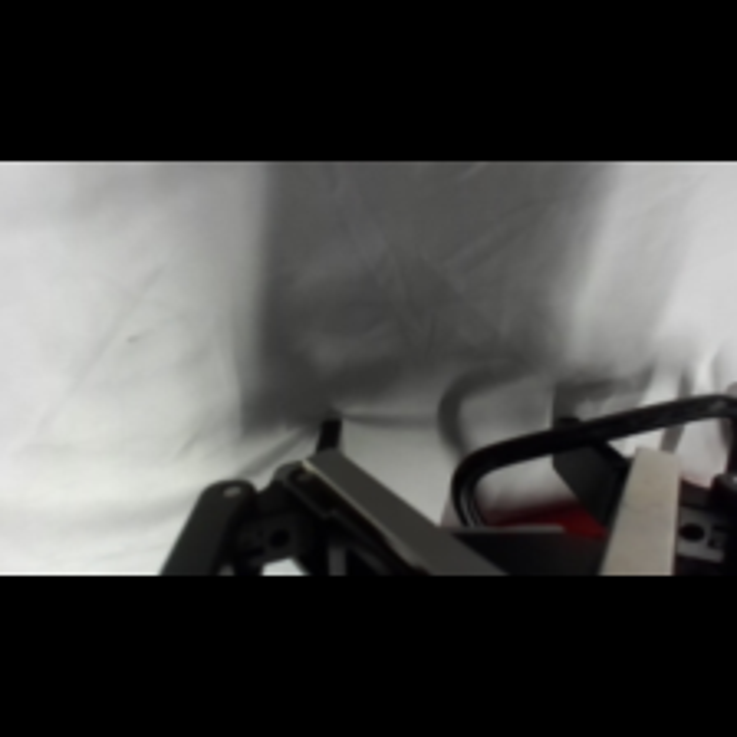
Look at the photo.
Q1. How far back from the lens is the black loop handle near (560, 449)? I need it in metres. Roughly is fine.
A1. 0.13

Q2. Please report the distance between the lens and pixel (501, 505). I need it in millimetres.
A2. 177

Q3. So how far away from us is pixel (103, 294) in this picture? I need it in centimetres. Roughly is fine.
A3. 12

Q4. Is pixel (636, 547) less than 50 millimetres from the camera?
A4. No

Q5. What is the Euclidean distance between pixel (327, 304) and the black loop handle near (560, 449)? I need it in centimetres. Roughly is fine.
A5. 9

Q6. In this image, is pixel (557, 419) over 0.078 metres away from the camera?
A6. Yes

